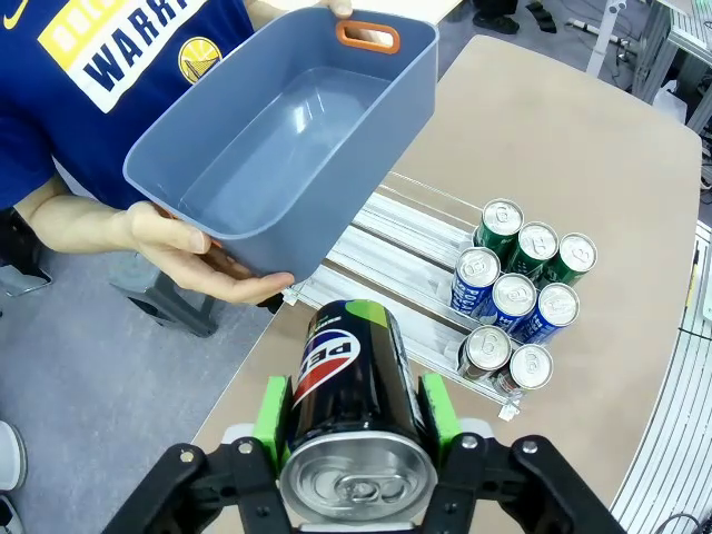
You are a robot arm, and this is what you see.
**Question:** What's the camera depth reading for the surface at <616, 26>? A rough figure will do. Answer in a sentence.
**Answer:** The photo places the surface at <616, 26> at a depth of 2.0 meters.

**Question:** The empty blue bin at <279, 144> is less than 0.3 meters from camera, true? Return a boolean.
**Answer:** False

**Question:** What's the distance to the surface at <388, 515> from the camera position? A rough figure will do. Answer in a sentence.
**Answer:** In this image, the depth of the surface at <388, 515> is roughly 0.1 meters.

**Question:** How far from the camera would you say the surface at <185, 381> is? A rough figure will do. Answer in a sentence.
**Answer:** Measured from the camera, the surface at <185, 381> is 1.5 meters away.

